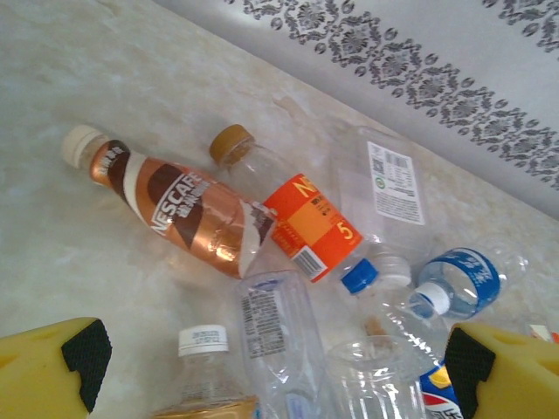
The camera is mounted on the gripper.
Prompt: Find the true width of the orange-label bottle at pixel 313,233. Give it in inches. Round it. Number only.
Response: 3

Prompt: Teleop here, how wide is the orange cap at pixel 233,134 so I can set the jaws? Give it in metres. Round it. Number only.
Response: 0.04

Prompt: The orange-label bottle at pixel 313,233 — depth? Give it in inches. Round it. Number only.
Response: 11

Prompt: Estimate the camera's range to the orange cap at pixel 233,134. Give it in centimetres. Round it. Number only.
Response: 30

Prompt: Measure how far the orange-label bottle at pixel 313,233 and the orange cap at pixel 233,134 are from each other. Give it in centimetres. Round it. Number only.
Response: 11

